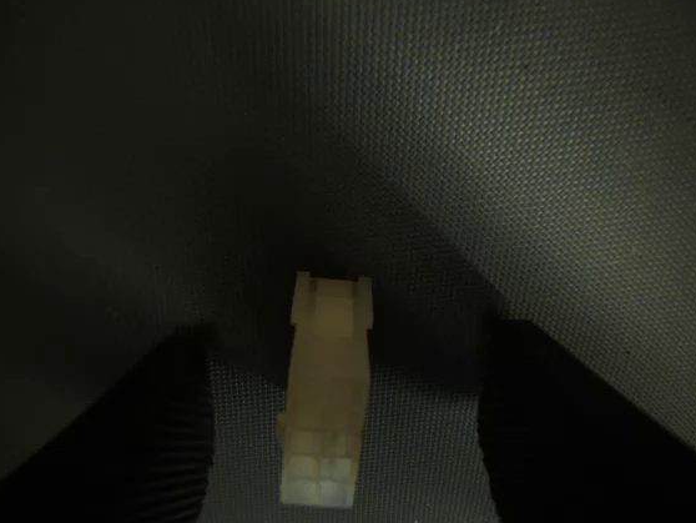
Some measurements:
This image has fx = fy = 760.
point x=226, y=415 distance to camera: 5.4 inches
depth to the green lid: No green lid visible
point x=122, y=134 observed depth: 4.5 inches
measured depth of the white terminal: 4.2 inches
